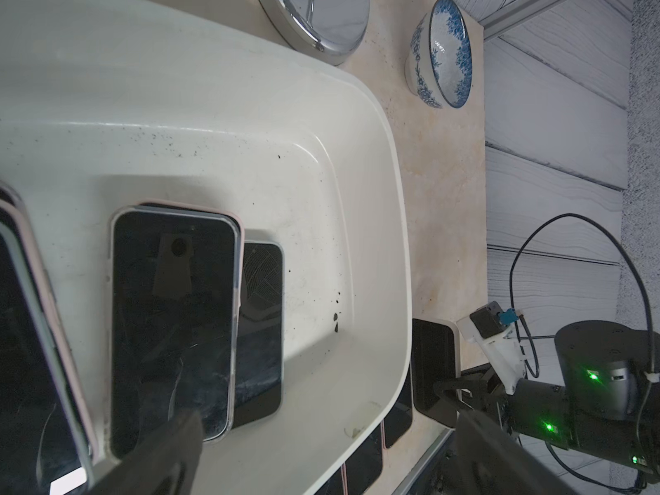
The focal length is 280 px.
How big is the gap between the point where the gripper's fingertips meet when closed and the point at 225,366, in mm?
116

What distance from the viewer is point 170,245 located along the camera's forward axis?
0.16m

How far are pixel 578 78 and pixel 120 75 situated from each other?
0.72 metres

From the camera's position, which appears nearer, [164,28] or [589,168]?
[164,28]

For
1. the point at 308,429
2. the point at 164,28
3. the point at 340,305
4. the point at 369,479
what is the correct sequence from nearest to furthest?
the point at 164,28 < the point at 308,429 < the point at 340,305 < the point at 369,479

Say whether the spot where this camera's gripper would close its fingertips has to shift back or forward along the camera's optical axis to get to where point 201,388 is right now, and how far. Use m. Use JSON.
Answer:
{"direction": "forward", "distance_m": 0.081}

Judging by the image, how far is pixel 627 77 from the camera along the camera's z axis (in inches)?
20.13

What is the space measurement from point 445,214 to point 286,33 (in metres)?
0.37

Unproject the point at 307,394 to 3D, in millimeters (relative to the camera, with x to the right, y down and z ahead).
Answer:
(-23, 140, 274)

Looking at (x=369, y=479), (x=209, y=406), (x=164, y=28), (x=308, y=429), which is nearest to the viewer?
(x=164, y=28)

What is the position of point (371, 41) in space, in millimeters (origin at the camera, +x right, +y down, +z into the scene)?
(50, -233, 350)

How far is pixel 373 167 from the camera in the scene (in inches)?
10.50

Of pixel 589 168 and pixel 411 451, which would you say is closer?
pixel 411 451

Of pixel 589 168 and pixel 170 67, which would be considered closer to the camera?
pixel 170 67

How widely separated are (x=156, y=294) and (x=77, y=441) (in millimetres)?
75

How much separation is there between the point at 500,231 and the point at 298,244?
55.7 cm

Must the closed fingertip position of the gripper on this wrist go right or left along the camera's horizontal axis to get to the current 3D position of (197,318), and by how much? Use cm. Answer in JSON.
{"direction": "left", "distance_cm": 8.1}

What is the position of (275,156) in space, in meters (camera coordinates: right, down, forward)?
(-0.050, -0.077, 0.256)

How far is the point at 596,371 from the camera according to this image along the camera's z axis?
221mm

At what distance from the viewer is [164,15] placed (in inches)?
5.01

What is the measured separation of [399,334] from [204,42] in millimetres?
262

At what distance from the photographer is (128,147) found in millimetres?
178

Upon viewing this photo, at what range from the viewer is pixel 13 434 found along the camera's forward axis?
116mm

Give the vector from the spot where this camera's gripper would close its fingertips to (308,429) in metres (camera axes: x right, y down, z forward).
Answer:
(-0.016, 0.099, 0.150)

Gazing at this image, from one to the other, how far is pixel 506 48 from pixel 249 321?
71.3cm

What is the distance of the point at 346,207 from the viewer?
0.30 metres

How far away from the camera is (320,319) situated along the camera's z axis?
0.30 m
